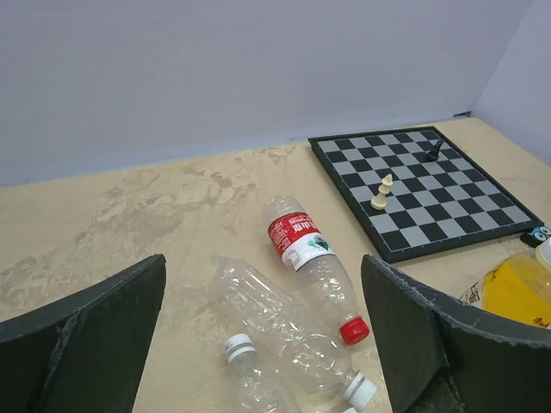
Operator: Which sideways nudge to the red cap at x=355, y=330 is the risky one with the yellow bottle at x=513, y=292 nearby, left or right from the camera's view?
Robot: right
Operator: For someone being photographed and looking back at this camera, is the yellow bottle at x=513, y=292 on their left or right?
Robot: left
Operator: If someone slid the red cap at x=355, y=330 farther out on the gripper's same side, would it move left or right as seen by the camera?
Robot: right
